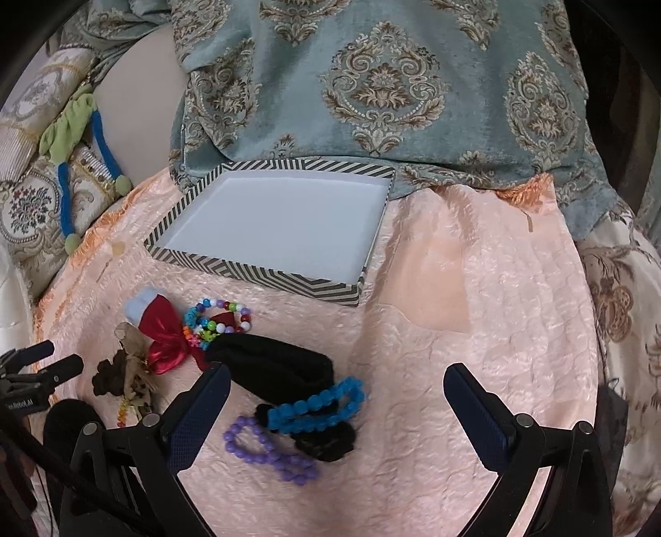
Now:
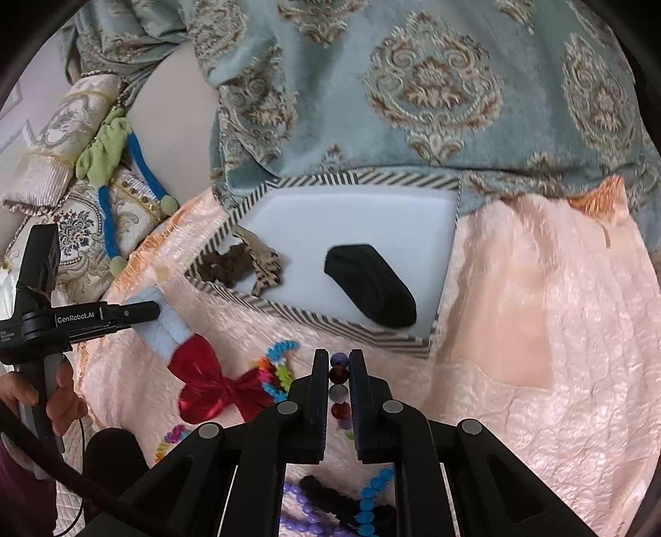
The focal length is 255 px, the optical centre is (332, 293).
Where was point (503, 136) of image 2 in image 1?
[440, 135]
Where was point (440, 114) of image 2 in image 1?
[385, 113]
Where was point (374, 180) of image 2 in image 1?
[319, 167]
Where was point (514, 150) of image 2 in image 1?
[449, 147]
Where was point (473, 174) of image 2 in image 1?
[408, 166]
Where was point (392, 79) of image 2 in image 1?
[347, 80]
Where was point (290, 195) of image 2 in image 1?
[243, 177]
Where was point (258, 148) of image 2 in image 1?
[217, 132]
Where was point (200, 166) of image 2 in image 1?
[158, 147]
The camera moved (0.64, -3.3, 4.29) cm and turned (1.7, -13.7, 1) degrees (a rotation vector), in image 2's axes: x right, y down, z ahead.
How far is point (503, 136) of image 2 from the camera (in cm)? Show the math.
Match in image 1: (440, 135)
Lens distortion: too large to triangulate
Estimated depth ≈ 24.8 cm
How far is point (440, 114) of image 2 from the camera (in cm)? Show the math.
Match in image 1: (385, 113)
Lens distortion: too large to triangulate
Estimated depth ≈ 27.7 cm
